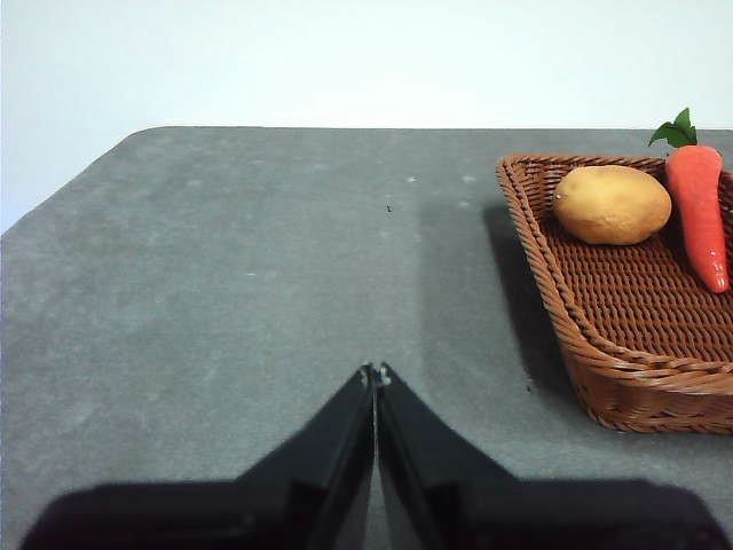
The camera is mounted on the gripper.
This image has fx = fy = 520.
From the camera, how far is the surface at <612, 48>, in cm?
Relative to the camera, the surface at <612, 48> sits at a depth of 69.8 cm.
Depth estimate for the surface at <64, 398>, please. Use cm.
The camera depth at the surface at <64, 398> is 28.5 cm.
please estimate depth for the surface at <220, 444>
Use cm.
The photo places the surface at <220, 444> at a depth of 26.2 cm.
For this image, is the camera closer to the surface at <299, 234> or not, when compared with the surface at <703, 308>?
No
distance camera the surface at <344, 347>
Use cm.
The surface at <344, 347> is at a depth of 32.5 cm.
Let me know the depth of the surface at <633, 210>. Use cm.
The surface at <633, 210> is at a depth of 38.6 cm.
